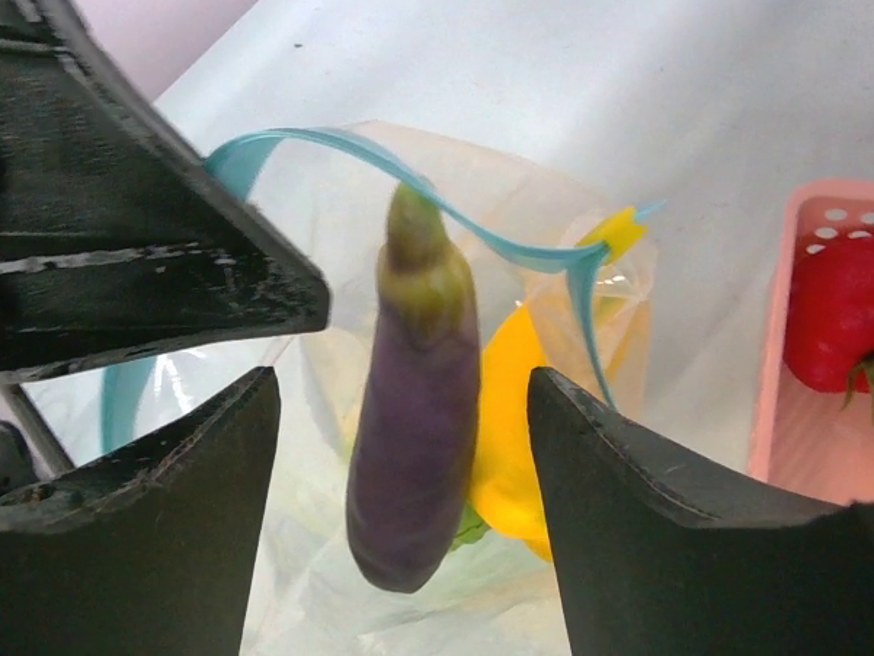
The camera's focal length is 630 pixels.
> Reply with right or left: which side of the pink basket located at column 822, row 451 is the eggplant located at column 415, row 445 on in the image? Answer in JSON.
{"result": "left"}
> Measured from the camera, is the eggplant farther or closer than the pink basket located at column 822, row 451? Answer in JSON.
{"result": "closer"}
